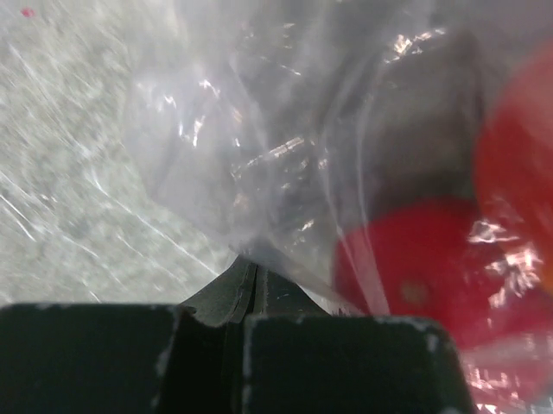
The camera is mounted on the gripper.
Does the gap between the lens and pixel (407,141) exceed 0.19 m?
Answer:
No.
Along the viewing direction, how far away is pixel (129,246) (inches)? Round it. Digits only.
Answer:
7
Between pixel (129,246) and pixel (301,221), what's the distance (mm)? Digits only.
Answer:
96
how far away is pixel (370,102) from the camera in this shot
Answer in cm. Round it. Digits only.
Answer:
11
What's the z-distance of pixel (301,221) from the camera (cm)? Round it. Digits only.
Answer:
15
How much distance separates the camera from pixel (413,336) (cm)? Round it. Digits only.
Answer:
3
